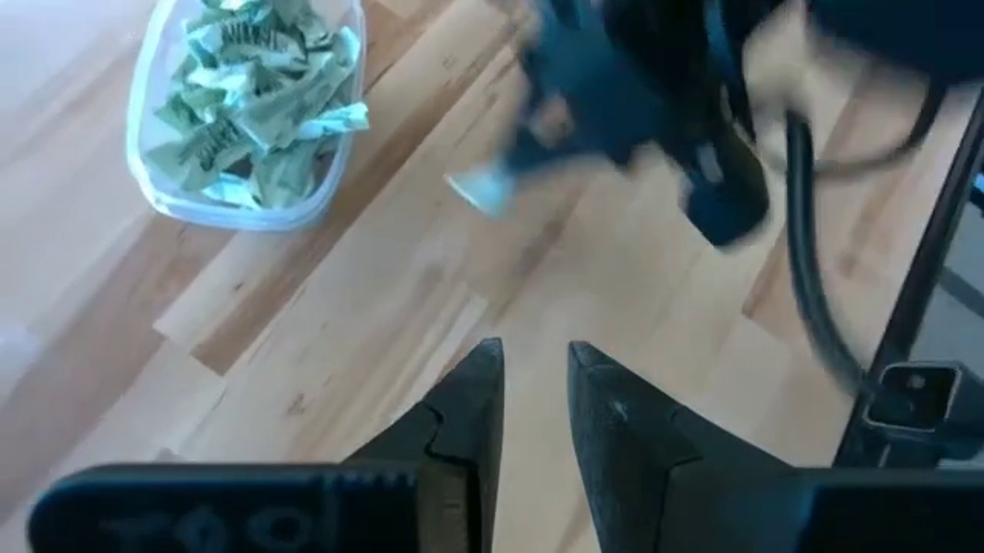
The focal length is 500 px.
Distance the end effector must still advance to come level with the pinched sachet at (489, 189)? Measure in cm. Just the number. 19.9
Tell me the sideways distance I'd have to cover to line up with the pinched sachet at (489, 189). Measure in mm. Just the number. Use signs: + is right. -14
